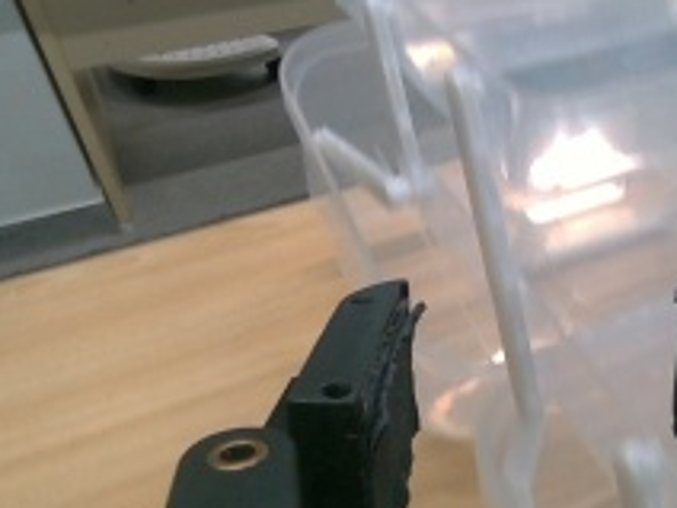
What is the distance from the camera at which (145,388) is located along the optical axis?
0.367 m

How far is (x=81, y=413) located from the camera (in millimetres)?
359

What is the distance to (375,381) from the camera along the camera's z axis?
3.06 inches

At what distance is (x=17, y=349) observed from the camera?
0.398 meters

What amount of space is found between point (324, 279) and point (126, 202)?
1.162m

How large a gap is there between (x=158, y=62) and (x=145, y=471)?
1.628 metres

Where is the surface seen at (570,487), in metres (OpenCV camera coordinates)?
(0.101, 0.103, 0.287)

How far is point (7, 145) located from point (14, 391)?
1.084 meters

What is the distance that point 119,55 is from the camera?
134.0 centimetres

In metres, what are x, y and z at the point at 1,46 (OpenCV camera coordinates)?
(-0.527, -0.330, 1.257)

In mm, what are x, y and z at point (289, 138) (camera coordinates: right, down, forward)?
(-106, -269, 1706)

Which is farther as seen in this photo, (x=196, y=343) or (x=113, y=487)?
(x=196, y=343)

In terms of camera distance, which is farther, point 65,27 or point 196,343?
point 65,27

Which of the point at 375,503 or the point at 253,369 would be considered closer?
the point at 375,503

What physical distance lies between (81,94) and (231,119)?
463 mm

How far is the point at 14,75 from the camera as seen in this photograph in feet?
4.225

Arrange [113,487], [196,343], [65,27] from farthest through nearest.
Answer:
[65,27] > [196,343] > [113,487]

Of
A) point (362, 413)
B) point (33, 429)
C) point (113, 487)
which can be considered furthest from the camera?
point (33, 429)

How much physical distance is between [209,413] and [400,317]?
0.274 metres

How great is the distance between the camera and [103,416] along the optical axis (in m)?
0.356

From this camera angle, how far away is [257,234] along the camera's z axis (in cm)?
45.2

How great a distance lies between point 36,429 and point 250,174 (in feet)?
4.208

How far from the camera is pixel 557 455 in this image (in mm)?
299
